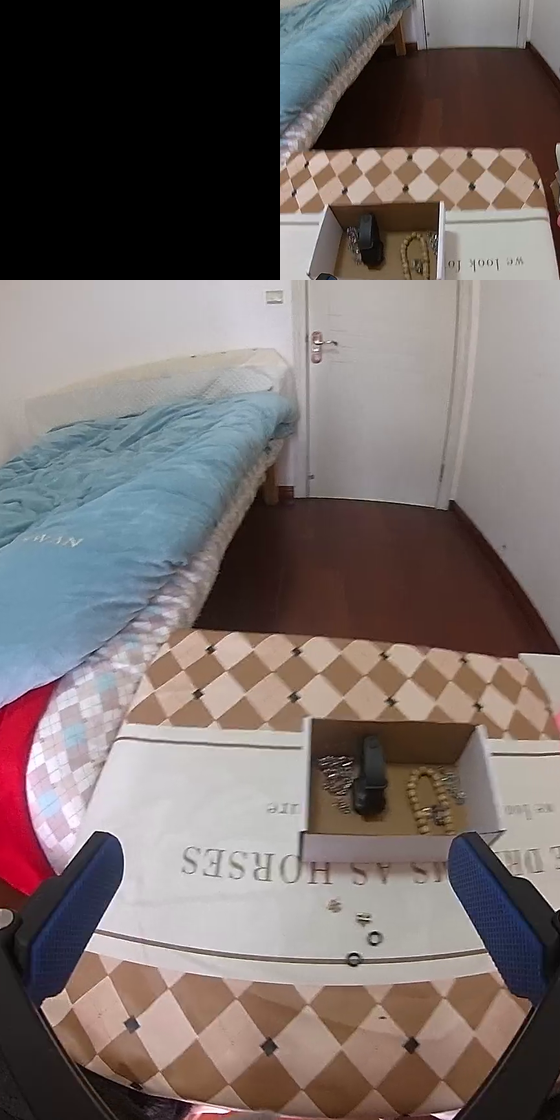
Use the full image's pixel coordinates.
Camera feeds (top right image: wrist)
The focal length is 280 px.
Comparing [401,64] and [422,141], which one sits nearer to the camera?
[422,141]

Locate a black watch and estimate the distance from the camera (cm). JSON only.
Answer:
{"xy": [369, 238], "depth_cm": 36.5}

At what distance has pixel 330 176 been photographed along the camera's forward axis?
55.0cm

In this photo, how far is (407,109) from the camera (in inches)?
61.47

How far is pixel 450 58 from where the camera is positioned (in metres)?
2.120

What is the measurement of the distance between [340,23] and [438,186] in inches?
33.40

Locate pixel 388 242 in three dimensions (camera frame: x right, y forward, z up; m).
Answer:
(-0.053, 0.409, -0.159)

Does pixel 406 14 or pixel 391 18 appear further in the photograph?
pixel 406 14

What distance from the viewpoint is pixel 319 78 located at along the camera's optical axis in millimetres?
783

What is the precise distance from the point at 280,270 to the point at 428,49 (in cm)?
222.1

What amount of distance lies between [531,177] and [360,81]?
169.8 centimetres

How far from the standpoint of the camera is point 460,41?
228.5cm

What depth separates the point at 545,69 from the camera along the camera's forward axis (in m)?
1.813

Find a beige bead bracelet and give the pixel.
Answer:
[415, 253]

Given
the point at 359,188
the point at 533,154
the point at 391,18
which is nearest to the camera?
the point at 359,188

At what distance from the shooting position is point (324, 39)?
2.924 feet

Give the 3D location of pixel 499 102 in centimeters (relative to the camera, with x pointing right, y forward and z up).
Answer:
(44.8, 153.9, 22.5)

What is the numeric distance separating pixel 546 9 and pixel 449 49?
89.8 cm

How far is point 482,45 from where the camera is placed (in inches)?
89.95

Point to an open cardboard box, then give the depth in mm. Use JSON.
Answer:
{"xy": [321, 247], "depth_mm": 355}
